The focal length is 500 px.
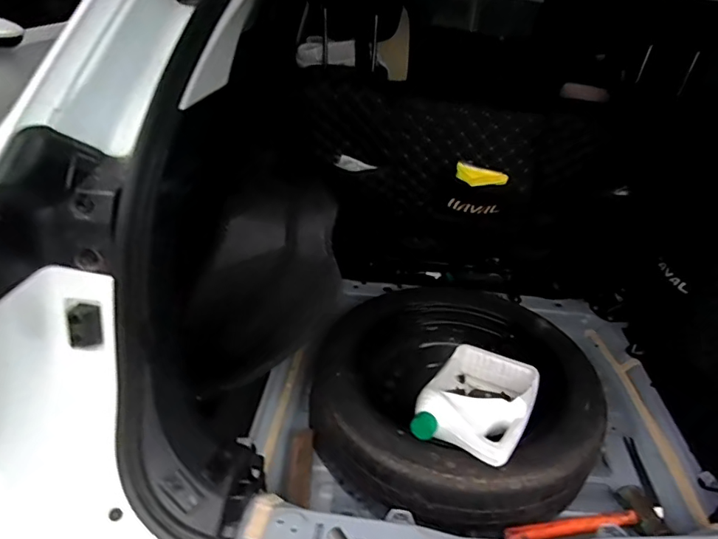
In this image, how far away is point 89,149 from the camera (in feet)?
2.103

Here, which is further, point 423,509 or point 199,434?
point 423,509

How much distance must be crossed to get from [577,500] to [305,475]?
1.877 ft

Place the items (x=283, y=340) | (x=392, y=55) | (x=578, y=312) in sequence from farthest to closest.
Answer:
(x=578, y=312), (x=392, y=55), (x=283, y=340)

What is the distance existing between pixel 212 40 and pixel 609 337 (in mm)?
1319

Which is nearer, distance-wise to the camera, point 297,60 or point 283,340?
point 283,340

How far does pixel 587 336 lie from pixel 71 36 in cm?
141.7

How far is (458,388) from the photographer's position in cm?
113.5

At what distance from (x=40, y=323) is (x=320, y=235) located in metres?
0.384

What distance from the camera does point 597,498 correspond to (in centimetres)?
100.9

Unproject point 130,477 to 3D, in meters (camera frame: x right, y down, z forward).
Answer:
(-0.302, 0.279, 0.709)

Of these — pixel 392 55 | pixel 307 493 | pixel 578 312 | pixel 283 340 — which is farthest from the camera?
pixel 578 312

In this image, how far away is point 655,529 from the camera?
920 mm

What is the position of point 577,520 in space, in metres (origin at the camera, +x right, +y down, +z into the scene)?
(0.438, 0.500, 0.954)

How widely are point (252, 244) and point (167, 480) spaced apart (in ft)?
1.205

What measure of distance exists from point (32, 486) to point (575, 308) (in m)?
1.393

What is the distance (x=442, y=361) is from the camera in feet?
4.192

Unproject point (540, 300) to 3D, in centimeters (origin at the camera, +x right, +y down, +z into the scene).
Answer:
(59.2, 10.1, 155.7)

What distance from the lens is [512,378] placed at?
1.132m

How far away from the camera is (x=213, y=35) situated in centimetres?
68.6

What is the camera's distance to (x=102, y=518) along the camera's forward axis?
72.9 cm

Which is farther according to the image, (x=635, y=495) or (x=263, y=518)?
(x=635, y=495)

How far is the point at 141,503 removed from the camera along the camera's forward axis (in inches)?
27.84
